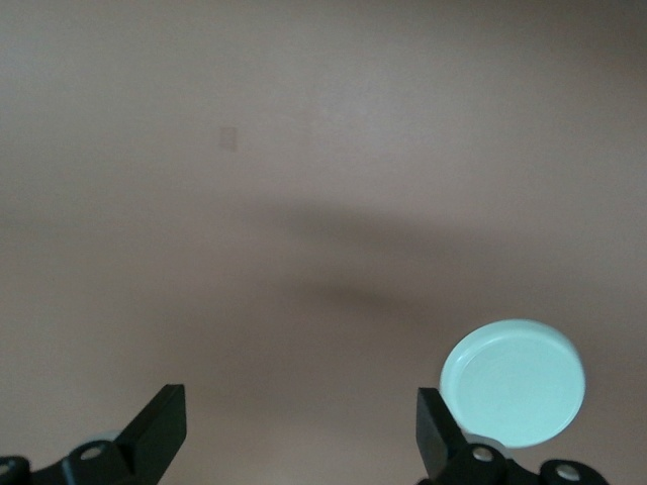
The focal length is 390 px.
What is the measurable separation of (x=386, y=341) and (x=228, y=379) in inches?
9.10

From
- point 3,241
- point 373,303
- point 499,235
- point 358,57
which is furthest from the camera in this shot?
point 3,241

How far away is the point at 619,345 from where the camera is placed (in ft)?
1.614

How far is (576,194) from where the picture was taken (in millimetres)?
454

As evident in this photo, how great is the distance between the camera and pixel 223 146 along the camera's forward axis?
1.585ft

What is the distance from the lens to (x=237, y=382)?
0.556 metres

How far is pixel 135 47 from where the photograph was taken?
1.531 feet

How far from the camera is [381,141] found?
0.463 meters

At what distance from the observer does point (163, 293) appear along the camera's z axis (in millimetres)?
537

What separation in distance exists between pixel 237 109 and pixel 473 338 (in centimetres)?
41.3

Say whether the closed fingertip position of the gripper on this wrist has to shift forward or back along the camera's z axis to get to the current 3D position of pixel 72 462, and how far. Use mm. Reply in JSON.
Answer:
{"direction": "back", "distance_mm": 64}

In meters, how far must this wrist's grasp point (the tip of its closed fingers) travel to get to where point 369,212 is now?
0.342

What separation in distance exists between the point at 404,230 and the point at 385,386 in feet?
0.715

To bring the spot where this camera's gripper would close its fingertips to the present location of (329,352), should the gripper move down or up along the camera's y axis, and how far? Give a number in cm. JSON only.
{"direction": "down", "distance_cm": 8.1}

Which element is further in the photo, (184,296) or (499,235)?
(184,296)

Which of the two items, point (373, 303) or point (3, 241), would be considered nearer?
point (373, 303)

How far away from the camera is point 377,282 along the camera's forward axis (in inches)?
19.80

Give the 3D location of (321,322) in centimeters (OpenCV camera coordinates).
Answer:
(-0.6, 10.1, 52.3)

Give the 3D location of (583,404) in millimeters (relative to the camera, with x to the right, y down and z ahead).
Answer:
(341, 210, 515)

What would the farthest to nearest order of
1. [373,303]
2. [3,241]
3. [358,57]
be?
[3,241], [373,303], [358,57]

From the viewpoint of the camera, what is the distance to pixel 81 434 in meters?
0.607

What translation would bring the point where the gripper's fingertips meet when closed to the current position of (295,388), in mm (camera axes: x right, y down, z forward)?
(-33, 137, 385)

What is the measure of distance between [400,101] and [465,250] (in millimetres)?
195

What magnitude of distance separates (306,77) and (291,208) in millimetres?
156

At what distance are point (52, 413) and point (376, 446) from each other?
19.71 inches

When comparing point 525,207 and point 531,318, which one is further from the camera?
point 531,318

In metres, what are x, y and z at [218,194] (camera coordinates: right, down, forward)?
(-0.137, -0.067, 0.498)
